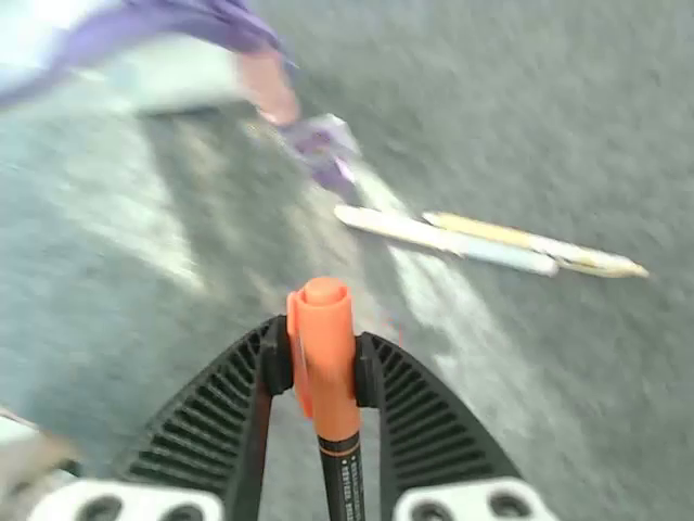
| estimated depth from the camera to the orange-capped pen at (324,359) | 5.0 in |
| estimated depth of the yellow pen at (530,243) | 12.7 in |
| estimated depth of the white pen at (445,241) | 12.8 in |
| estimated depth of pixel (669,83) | 13.7 in |
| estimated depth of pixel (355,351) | 5.2 in |
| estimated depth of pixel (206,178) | 13.1 in |
